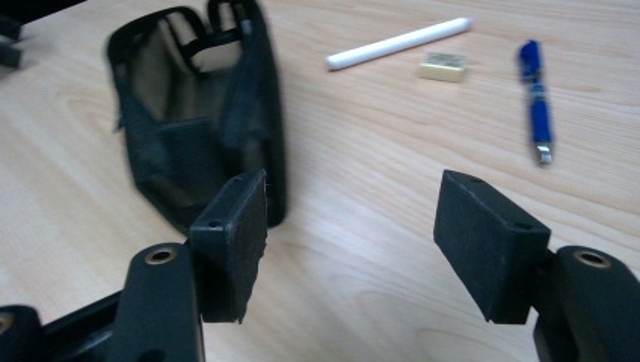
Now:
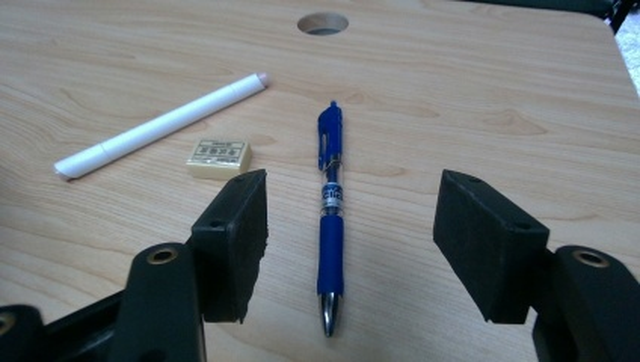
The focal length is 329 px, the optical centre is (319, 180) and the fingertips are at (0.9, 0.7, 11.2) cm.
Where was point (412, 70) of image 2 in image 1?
[603, 25]
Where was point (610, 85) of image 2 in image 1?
out of view
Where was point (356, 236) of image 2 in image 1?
[557, 121]
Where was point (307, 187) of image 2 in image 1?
[511, 91]
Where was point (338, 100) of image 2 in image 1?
[534, 39]
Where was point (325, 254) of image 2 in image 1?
[537, 120]
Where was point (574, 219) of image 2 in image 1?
out of view
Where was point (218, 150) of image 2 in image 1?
[444, 58]
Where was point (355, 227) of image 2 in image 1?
[556, 116]
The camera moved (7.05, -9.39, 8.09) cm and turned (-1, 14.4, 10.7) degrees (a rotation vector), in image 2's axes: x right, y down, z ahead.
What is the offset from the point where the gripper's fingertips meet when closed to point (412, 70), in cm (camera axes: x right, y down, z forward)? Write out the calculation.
In image 1: (603, 25)
Lens distortion: small
Without the rotation = (603, 25) rotated by (1, -14.4, -10.7) degrees = (457, 5)
Shift in y = 5 − 70 = -65 px
Pixels from centre = 5 − 180 = -175 px
Depth = (focal length × move down − pixels from centre × move ahead) / shift = (329 × (-9.39) − (-175) × 8.09) / (-65) = (-3089.31 − (-1415.75)) / (-65) = -1673.56 / (-65) = 25.7 cm
Right of the camera = (x − centre x) × depth / focal length = (412 − 319) × 25.7 / 329 = 7.3 cm
Down from the camera = (y − centre y) × depth / focal length = (70 − 180) × 25.7 / 329 = -8.6 cm
Offset = (right, down, depth) − fingertips = (7.3, -8.6, 25.7) − (0.9, 0.7, 11.2) = (6.4, -9.3, 14.5) cm
Between the fingers? no
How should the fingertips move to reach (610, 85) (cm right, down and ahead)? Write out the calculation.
In image 1: out of view, so can't triangulate
Depth by eye ≈ 23.6 cm
Right of the camera ≈ 21.1 cm
Down from the camera ≈ -6.9 cm
Offset = (right, down, depth) − fingertips = (21.1, -6.9, 23.6) − (0.9, 0.7, 11.2) = (20.2, -7.6, 12.4) cm
Between the fingers? no
